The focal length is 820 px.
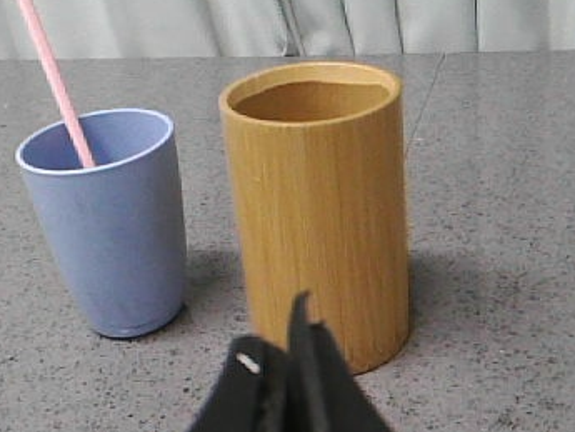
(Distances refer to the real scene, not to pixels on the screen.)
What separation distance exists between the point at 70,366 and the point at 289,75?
0.185 metres

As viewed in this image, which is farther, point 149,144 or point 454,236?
point 454,236

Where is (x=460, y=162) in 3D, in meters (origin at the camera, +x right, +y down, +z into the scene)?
(0.122, -0.038, 0.580)

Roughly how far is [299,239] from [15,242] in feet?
0.874

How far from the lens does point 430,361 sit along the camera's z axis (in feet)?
1.304

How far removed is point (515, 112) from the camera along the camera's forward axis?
2.118 feet

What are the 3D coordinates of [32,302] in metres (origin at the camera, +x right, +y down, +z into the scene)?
(-0.149, 0.050, 0.481)

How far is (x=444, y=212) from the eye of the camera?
1.711 feet

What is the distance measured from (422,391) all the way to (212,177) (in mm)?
274

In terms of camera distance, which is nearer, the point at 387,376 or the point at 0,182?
the point at 387,376

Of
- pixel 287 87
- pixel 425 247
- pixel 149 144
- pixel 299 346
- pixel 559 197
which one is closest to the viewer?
pixel 299 346

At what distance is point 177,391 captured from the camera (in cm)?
39.8

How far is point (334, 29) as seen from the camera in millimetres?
808

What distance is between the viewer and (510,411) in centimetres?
36.3

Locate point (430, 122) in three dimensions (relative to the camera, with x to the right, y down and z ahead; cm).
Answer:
(11.3, -7.4, 64.7)

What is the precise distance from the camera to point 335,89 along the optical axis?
1.301 feet

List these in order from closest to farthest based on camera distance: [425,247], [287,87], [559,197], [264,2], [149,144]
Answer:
[287,87] → [149,144] → [425,247] → [559,197] → [264,2]

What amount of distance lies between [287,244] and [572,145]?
30.7 cm

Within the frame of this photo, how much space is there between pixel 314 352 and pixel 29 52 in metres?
0.902

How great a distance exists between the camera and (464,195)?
536 millimetres

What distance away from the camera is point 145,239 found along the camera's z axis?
406 millimetres

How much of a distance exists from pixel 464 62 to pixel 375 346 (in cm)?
43.7

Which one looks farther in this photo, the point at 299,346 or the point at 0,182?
the point at 0,182
